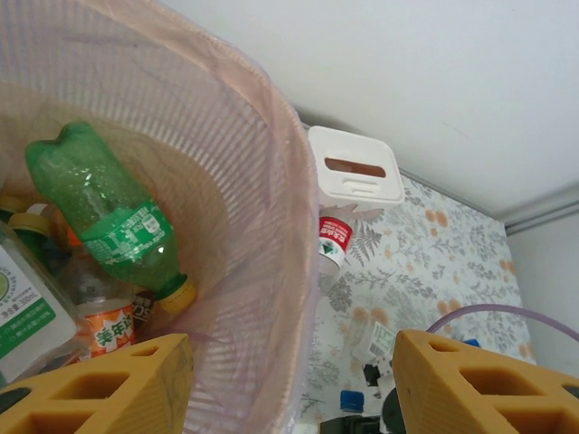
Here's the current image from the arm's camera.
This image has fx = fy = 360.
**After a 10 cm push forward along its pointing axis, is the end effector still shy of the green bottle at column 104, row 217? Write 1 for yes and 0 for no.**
1

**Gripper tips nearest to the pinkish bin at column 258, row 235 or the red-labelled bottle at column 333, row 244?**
the pinkish bin

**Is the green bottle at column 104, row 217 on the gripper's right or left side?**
left

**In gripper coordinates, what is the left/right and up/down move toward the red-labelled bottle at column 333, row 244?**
right 6.3 cm, down 18.5 cm

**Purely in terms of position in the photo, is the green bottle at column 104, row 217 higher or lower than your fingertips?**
higher

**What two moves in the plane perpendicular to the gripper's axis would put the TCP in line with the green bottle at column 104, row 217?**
left 13.0 cm, down 3.4 cm

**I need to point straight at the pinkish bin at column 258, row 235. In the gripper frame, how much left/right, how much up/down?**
left 2.1 cm, down 3.8 cm

